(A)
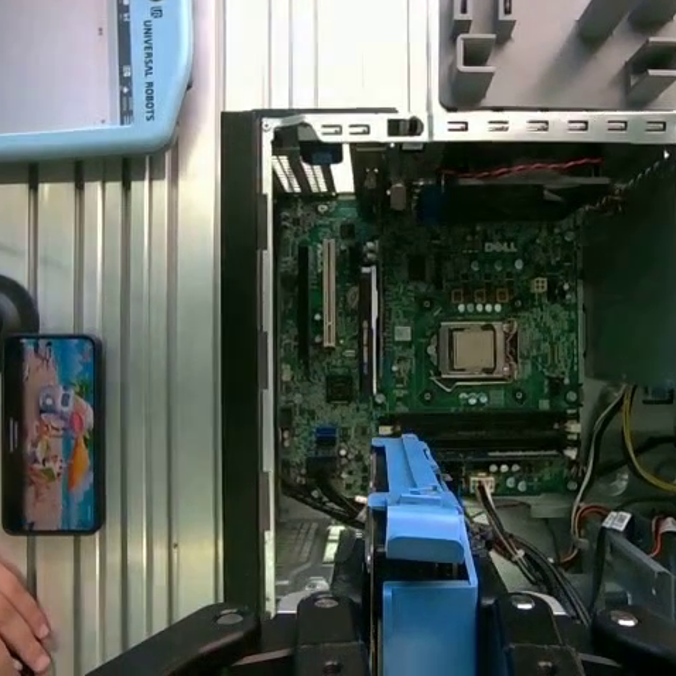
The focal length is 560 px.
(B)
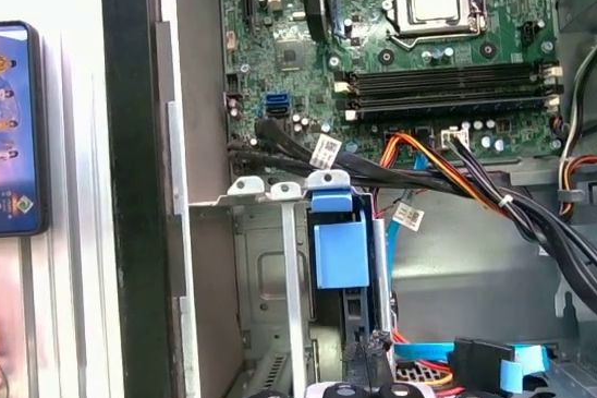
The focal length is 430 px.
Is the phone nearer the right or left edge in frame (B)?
left
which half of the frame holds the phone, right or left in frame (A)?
left
